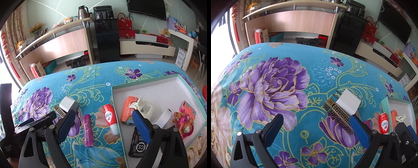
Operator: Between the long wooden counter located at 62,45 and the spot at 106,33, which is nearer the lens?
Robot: the spot at 106,33
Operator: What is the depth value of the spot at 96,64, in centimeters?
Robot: 35.7 cm
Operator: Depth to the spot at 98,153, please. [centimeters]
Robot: 12.4 cm
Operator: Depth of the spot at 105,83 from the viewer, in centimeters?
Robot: 26.1 cm
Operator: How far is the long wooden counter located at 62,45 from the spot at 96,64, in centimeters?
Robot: 118.9 cm
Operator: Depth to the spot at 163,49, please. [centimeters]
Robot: 103.6 cm
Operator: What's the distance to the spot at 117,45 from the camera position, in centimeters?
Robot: 103.8 cm
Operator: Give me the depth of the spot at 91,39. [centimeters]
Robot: 99.7 cm
